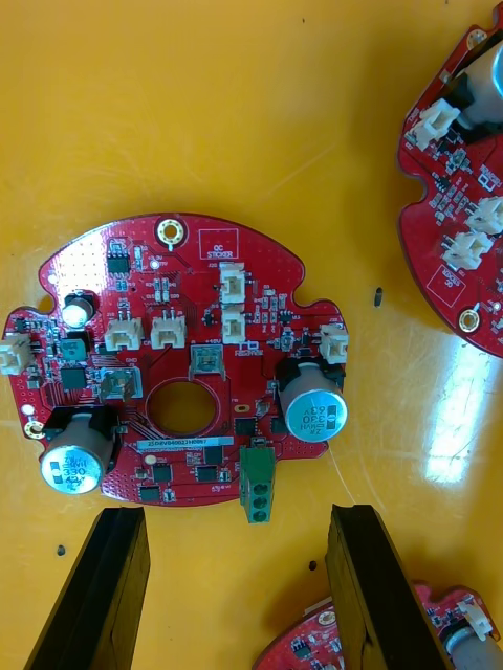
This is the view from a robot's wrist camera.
Point 376,405 is less than 300 millimeters from camera, true? Reply YES or NO.
YES
What's the depth of point 288,334 in this frame? Report lengths in mm.
110 millimeters
Where along the depth axis is the red circuit board @ 178,366, counting from the camera? Report lengths in mm.
111 millimeters
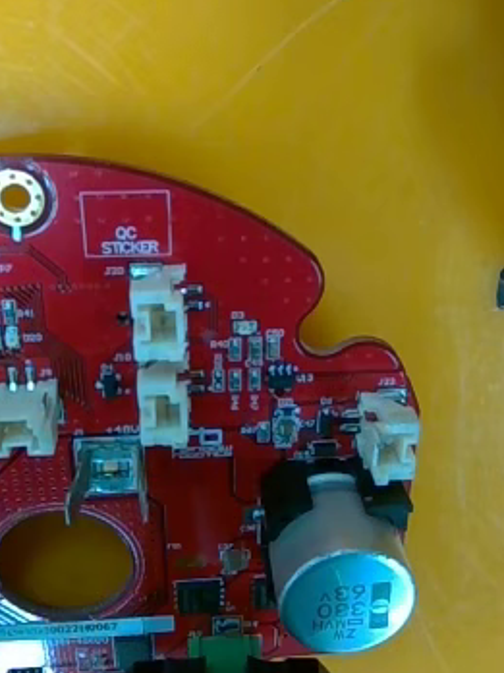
Point 178,449 is less than 200 millimeters from camera, true? Reply YES or NO.
YES
What's the depth of the white strip label @ 74,629 in this frame? Report lengths in mm.
102 millimeters
Where along the depth axis is point 501,323, counting from the camera? Report lengths in mm.
103 millimeters
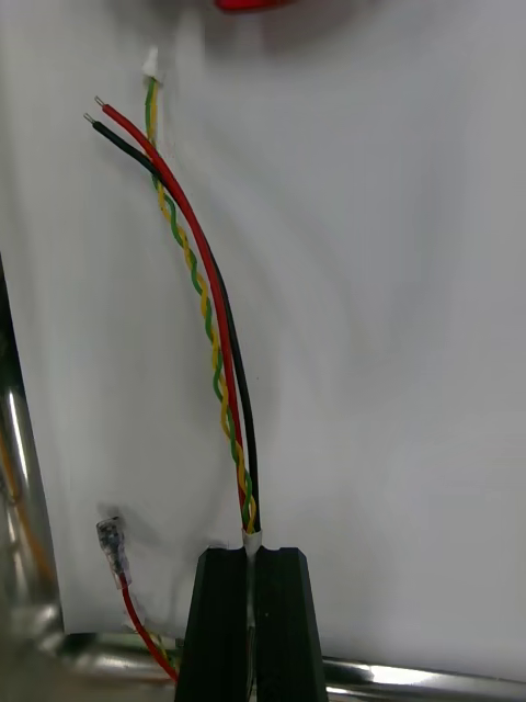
The metal tray @ 422,682 is less than 300 millimeters from camera, true? Reply YES or NO.
YES
What's the depth of point 70,212 in this frame? Report lengths in mm.
110 millimeters
Where along the depth axis is point 182,368, counting from the camera? Report lengths in mm.
122 millimeters
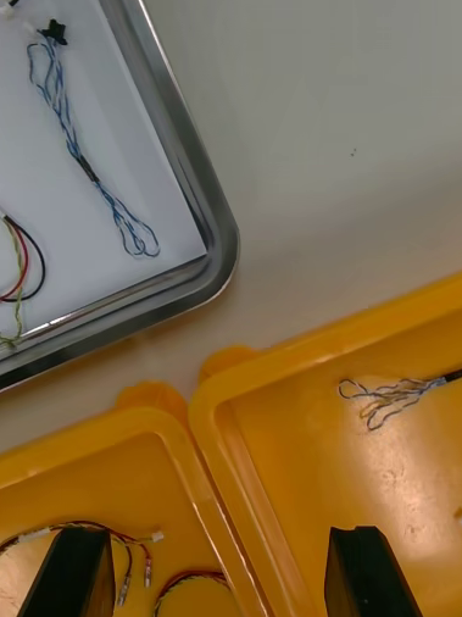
Point 128,182 is less than 740 millimeters from camera, true? Reply YES or NO.
YES
What's the depth of point 135,429 in this frame? Report lengths in mm.
267 millimeters
Where along the depth axis is the yellow bins @ 306,406, counting from the camera? Report lengths in mm.
342 millimeters
